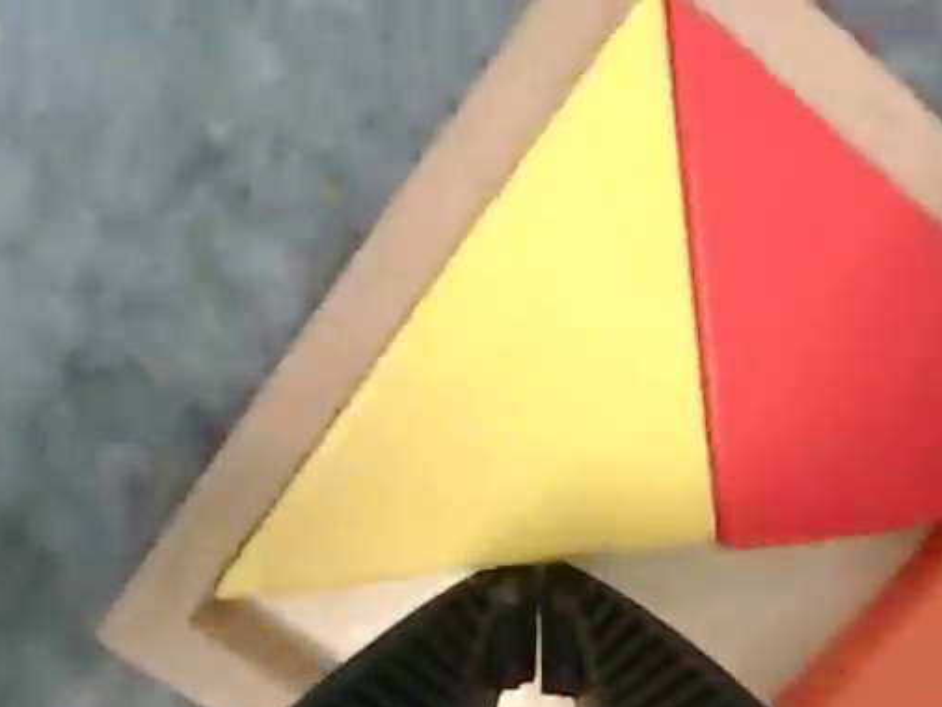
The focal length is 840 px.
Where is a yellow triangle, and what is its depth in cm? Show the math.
Location: (525, 426)
Opposite edges: (430, 290), (710, 490)
Size in the image = √((710 − 430)² + (490 − 290)²) = 344 px
Real size ≈ 4.6 cm
Distance = focal length × real size / size in the image = 840 × 4.6 / 344 = 11.2 cm
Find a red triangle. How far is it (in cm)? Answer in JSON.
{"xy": [890, 389], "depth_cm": 11.0}
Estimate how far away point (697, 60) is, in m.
0.102
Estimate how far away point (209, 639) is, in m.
0.119
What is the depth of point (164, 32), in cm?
11.2
